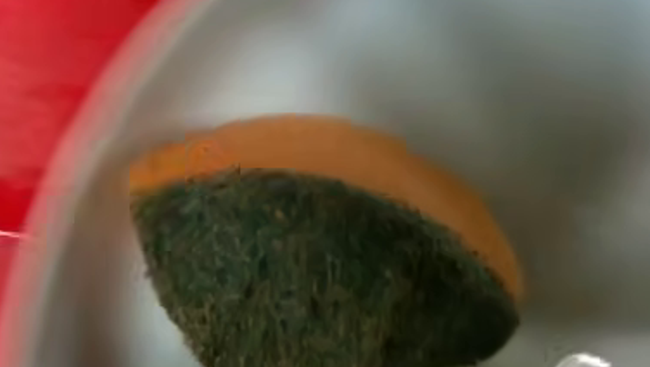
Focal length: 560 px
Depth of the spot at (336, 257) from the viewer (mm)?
72 millimetres
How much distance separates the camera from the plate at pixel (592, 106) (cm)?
10.5 centimetres
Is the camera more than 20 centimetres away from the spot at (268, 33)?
no
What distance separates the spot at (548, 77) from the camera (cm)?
10.3 centimetres
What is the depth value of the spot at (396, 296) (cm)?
7.5 centimetres
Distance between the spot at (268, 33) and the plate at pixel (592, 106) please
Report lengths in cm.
6.1 centimetres
